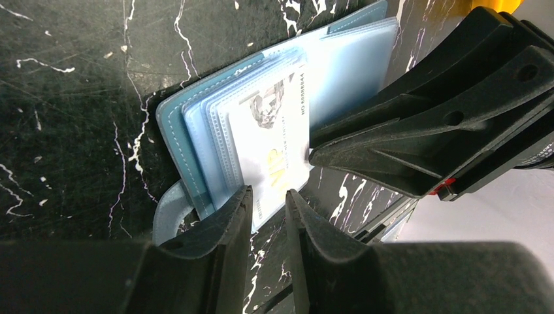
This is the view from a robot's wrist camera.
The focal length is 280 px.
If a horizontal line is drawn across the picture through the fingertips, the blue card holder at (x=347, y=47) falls above it.
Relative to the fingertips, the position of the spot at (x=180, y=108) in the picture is higher.
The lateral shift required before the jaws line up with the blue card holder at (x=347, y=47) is 45 millimetres to the right.
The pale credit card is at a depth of 138 millimetres.
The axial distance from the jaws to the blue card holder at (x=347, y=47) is 68 millimetres.
